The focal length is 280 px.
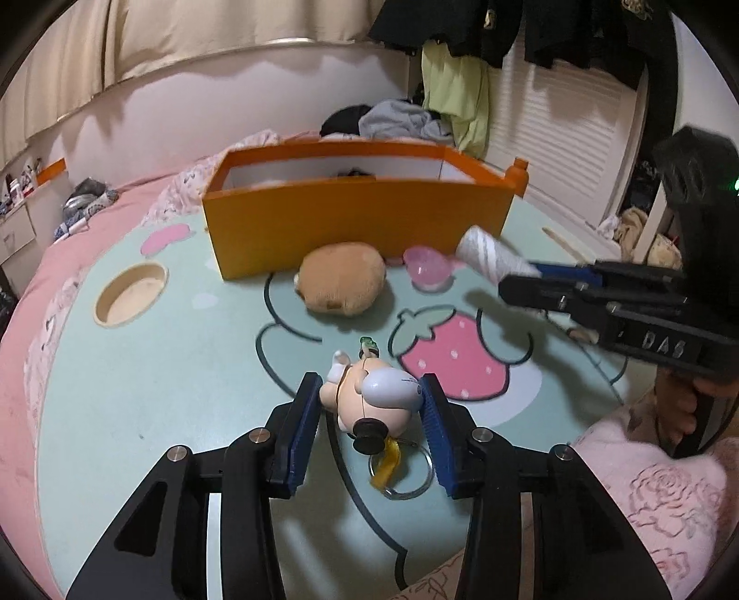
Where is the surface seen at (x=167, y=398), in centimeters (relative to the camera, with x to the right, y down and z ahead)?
(-10.9, 4.8, 12.1)

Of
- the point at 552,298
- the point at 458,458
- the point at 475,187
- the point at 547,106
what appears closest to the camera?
the point at 458,458

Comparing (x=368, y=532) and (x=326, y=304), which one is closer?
(x=368, y=532)

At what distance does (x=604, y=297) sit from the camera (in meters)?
0.089

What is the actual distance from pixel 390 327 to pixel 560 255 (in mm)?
234

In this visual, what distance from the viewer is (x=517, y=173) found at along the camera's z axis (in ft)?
2.151

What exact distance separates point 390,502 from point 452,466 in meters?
0.052

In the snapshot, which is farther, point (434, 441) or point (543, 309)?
point (543, 309)

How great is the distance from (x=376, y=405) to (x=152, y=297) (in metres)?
0.198

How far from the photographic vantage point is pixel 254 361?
0.146 meters

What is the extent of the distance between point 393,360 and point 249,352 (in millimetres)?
81

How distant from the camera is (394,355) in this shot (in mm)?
156

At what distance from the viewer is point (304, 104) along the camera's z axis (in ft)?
3.574

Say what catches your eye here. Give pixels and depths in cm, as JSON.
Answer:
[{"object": "brown plush", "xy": [342, 284], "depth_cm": 15.3}, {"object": "small doll keychain", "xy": [374, 396], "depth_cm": 9.1}, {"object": "roll", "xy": [489, 254], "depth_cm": 15.1}, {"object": "orange box", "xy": [360, 221], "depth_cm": 18.9}]

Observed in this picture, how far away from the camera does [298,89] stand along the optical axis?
1.023 meters

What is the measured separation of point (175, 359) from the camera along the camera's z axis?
0.139 meters

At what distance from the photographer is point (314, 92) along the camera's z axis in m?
1.059

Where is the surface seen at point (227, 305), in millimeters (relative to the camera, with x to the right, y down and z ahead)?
(-94, -3, 174)
